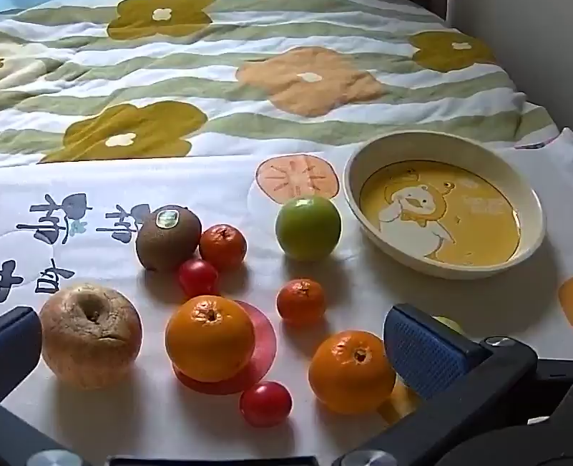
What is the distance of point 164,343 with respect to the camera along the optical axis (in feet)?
1.244

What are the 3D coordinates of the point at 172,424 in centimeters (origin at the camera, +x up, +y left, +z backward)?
(-12.8, 7.2, -33.3)

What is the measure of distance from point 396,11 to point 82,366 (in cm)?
133.1

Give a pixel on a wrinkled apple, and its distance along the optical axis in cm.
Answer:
(91, 334), 30.9 cm

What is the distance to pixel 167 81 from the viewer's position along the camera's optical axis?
3.301ft

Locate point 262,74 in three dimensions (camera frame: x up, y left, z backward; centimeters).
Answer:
(31.7, 4.5, -104.3)

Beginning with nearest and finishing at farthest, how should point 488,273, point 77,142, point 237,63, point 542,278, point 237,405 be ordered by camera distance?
point 237,405
point 488,273
point 542,278
point 77,142
point 237,63

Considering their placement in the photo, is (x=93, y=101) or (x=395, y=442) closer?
(x=395, y=442)

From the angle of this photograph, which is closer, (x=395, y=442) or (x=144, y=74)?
(x=395, y=442)

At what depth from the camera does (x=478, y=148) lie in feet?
1.747

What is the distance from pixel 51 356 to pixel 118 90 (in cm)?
78.9

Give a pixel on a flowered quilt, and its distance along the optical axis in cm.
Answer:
(150, 66), 105.5 cm

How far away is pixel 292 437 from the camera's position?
334 millimetres

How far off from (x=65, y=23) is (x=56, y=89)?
323 millimetres

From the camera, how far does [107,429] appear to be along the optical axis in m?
0.323

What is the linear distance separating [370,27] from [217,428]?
44.88 inches

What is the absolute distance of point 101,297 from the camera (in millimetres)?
335

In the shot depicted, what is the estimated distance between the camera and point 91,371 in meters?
0.309

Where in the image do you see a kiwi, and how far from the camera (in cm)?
[168, 238], 41.3 cm

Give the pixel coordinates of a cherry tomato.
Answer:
(266, 404)

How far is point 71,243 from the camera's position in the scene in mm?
441
